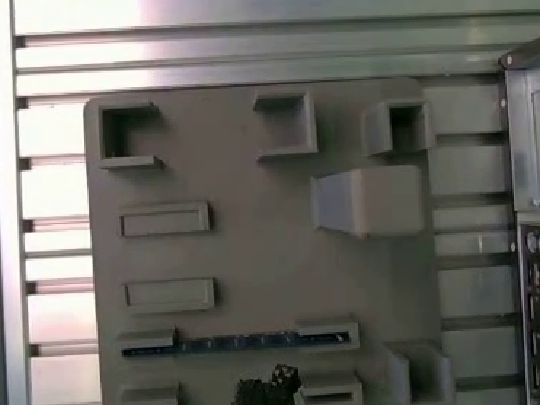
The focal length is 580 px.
How far does the camera sit from pixel x=313, y=328? Reply in plain English.

It's 349 mm away.

How far does the camera sit from pixel x=526, y=67? Reply in plain English.

It's 372 mm away.

How far does the camera sit from pixel x=531, y=127? Reply in plain English.

It's 375 mm away.

How far does the camera sit from pixel x=465, y=385? Reply in plain English.

It's 388 mm away.

How far does the camera sit from pixel x=395, y=210? Reply in plain English.

It's 233 mm away.

How far does the camera sit from pixel x=382, y=181? Reply in plain English.

It's 233 mm away.

